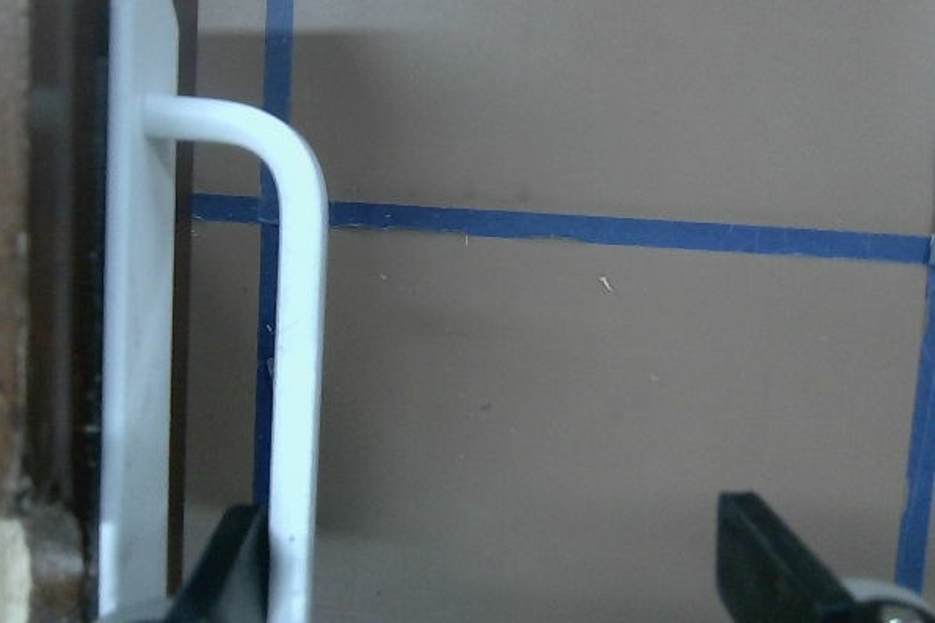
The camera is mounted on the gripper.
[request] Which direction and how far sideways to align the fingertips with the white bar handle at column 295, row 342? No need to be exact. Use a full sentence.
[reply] For the fingers to line up with the white bar handle at column 295, row 342, the hand should shift 4 cm to the left.
